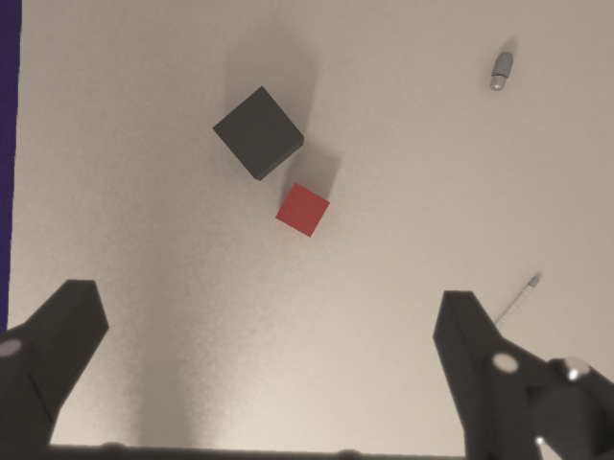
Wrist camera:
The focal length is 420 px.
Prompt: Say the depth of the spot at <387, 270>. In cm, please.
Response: approx. 46.0 centimetres

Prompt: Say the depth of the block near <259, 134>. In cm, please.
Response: approx. 38.6 centimetres

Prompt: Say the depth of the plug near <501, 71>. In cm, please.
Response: approx. 42.9 centimetres

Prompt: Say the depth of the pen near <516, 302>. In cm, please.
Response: approx. 46.0 centimetres

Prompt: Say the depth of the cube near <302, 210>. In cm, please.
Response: approx. 41.2 centimetres

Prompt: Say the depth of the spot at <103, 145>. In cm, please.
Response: approx. 44.2 centimetres

